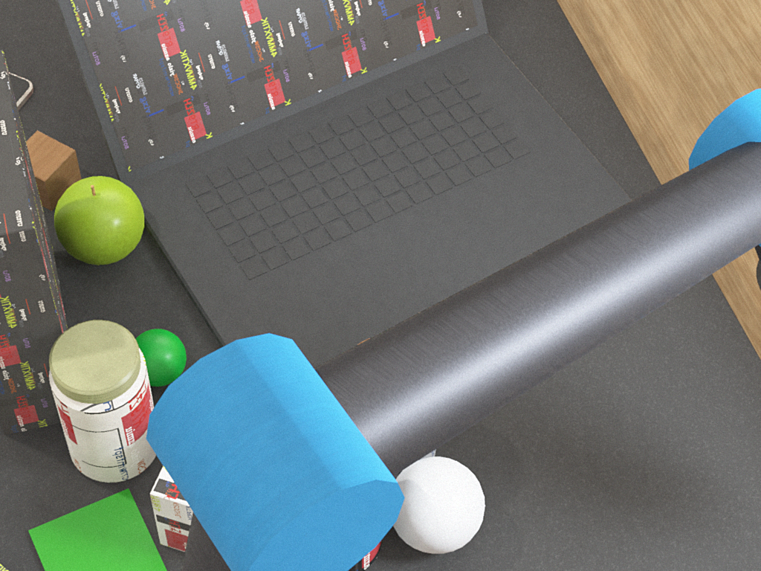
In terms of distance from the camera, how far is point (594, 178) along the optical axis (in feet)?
4.31

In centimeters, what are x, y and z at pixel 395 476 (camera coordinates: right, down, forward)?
(1.1, 13.6, 113.8)

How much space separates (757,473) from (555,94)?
39.2cm

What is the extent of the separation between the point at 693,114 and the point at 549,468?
37.2 cm

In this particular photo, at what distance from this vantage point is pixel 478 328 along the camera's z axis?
2.025ft

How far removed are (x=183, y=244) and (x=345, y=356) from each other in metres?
0.70

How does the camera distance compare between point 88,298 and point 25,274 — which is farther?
point 88,298

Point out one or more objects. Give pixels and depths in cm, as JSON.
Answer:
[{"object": "ball", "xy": [439, 505], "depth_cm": 107.8}, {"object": "cube", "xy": [52, 167], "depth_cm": 127.7}]

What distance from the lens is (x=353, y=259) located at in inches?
49.65

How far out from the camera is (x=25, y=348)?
1.10m

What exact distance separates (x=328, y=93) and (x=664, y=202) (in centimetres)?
65.9

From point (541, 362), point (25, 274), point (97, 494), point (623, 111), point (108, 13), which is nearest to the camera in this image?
point (541, 362)

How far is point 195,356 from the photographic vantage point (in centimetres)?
122.0

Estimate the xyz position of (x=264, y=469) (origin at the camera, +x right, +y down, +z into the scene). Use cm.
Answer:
(-3.8, 6.0, 52.5)

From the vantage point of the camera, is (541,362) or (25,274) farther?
(25,274)

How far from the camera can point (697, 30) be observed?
131.8cm

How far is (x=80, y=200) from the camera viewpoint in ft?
4.03

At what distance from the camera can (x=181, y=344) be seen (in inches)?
46.84
